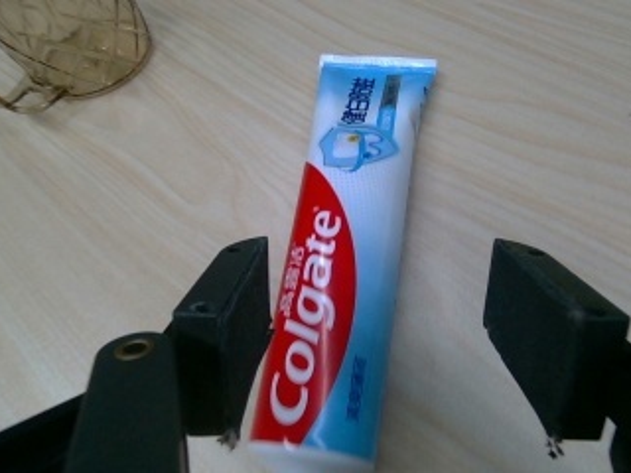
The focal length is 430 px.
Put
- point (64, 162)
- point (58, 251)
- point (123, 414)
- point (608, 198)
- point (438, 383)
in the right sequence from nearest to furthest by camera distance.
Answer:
1. point (123, 414)
2. point (438, 383)
3. point (608, 198)
4. point (58, 251)
5. point (64, 162)

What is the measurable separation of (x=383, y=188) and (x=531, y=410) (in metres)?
0.09

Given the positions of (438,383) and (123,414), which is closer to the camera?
(123,414)

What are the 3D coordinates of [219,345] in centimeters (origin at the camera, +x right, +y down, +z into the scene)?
(-1.6, 1.8, 7.1)

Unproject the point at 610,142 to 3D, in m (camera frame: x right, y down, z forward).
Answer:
(0.132, -0.042, 0.185)

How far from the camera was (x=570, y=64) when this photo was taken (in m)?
0.21

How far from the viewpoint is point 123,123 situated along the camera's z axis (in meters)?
0.24

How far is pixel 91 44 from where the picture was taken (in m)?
0.23

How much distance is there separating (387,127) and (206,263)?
0.10m

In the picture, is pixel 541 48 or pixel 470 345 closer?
pixel 470 345

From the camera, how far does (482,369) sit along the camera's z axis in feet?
0.49

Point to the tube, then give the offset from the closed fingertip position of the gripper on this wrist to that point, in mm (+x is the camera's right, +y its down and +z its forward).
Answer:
(344,286), offset (-5, 10, 30)

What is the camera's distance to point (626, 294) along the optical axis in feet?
0.50

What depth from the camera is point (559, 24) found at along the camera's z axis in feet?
0.73

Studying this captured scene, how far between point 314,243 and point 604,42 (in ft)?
0.63

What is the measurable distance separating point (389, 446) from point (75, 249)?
6.33 inches

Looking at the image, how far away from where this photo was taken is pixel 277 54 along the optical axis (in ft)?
0.80

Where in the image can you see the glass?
(68,46)

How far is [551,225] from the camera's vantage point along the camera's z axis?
171 mm
